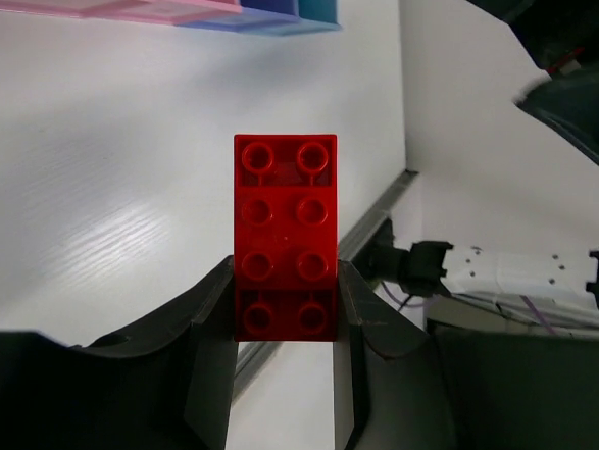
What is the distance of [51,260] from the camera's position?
266 millimetres

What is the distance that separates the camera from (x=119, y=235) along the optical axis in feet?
1.005

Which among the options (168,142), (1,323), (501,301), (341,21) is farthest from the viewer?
(501,301)

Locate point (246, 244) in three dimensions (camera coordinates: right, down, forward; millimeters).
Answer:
(-16, 6, 123)

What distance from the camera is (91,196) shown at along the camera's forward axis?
0.283 metres

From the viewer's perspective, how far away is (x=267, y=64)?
42.5 centimetres

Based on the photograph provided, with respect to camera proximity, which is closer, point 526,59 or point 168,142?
point 168,142

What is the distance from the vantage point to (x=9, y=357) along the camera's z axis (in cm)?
3.6

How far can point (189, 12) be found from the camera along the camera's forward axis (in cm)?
27.2

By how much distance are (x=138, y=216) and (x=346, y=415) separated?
273mm

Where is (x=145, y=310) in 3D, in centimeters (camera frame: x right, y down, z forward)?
(-13.0, 7.2, 33.6)

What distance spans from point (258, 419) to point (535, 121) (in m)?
0.684

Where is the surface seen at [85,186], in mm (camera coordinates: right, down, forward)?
(-150, -27, 279)

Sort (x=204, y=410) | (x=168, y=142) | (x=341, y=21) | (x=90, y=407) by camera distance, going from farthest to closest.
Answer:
(x=341, y=21) → (x=168, y=142) → (x=204, y=410) → (x=90, y=407)

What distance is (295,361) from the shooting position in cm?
55.1

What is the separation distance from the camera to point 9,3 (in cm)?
21.5

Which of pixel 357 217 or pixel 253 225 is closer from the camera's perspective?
pixel 253 225

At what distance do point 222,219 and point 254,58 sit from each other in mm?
167

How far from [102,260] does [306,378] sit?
38.6 cm

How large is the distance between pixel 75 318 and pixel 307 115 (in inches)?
13.55

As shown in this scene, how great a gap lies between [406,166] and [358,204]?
295 mm

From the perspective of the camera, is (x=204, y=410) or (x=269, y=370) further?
(x=269, y=370)

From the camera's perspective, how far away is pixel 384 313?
0.092 meters
